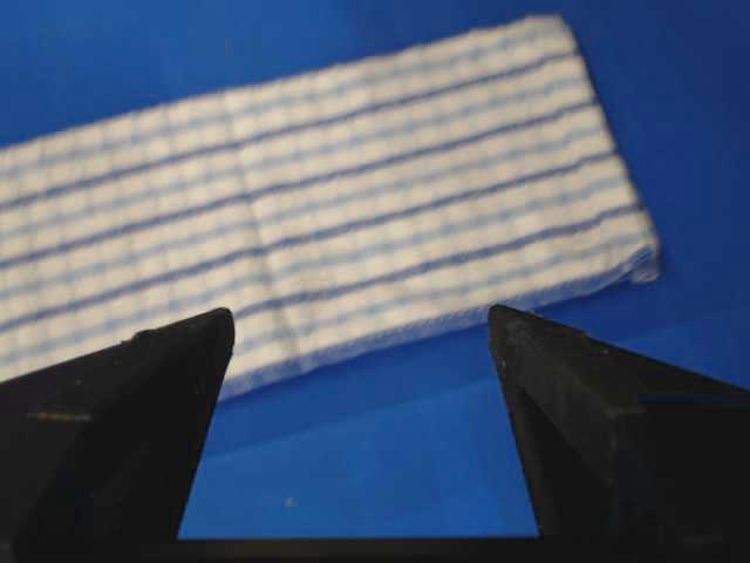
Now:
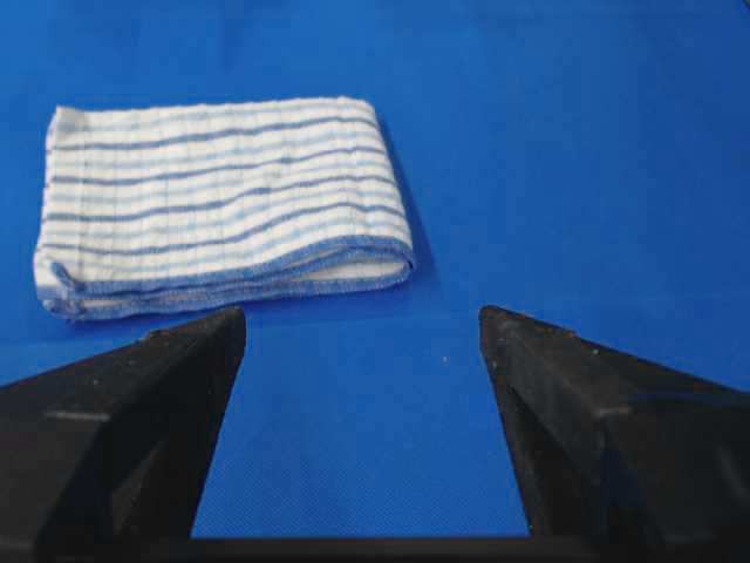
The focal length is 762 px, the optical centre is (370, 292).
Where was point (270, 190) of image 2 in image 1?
[52, 304]
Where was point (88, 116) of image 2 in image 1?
out of view
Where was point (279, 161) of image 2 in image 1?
[60, 246]
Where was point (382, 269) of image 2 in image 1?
hidden
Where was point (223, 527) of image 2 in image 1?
out of view
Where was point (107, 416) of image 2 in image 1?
on the gripper
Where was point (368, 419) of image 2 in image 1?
out of view
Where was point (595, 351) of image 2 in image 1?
on the gripper
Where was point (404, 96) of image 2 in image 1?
[217, 81]
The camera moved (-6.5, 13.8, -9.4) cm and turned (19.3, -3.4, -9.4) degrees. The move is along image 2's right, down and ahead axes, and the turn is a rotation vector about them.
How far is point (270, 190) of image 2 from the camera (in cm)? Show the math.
Match in image 1: (52, 304)
Lens distortion: small
Corrected for the turn = (52, 304) rotated by (-19.3, 3.4, 9.4) degrees = (70, 516)
Shift in y = 516 - 190 = 326 px
Pixels from centre = 516 - 292 = 224 px
Depth = (focal length * move down - pixels from centre * move ahead) / shift = (762 * 13.8 - 224 * (-9.4)) / 326 = (10515.6 - (-2105.6)) / 326 = 12621.2 / 326 = 38.7 cm
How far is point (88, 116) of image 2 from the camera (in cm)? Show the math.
Match in image 1: out of view, so can't triangulate
Depth by eye ≈ 42.0 cm
